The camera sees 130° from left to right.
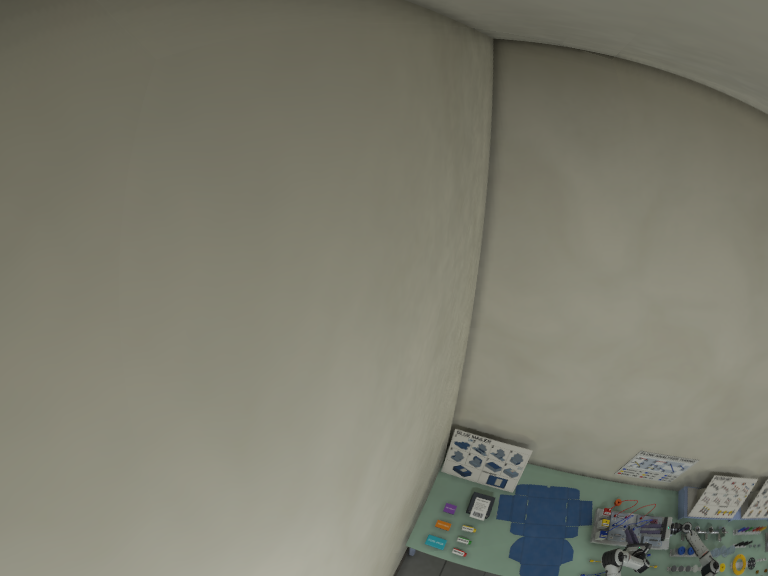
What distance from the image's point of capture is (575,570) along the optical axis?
3.535ft

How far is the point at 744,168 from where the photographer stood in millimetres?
471

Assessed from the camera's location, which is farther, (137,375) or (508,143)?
(508,143)

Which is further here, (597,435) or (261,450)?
(597,435)

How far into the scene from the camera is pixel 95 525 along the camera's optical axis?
8.7cm

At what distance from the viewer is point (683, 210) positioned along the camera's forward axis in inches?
25.11

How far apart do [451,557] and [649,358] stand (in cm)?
128.0

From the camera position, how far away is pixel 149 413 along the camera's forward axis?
121 millimetres

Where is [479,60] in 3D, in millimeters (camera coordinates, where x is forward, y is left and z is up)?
(539, -187, 446)

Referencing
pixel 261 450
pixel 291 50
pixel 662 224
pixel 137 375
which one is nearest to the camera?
pixel 137 375

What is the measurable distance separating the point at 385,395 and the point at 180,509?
32.9 cm

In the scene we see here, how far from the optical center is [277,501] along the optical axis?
9.39 inches

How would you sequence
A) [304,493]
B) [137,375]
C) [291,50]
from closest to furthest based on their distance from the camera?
1. [137,375]
2. [291,50]
3. [304,493]

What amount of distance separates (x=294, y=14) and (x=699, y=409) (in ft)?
5.664

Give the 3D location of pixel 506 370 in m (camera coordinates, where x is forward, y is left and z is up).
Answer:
(1.285, -0.498, -0.335)

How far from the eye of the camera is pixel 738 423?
2.732ft

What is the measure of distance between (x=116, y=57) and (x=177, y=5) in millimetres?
35

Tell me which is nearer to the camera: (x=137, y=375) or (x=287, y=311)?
(x=137, y=375)

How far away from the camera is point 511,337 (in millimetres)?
1173

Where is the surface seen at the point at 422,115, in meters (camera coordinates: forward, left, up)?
(0.339, -0.043, 0.191)

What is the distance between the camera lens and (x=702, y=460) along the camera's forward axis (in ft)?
3.416

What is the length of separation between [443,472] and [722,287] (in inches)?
62.38

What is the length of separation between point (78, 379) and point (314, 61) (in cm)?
20.1
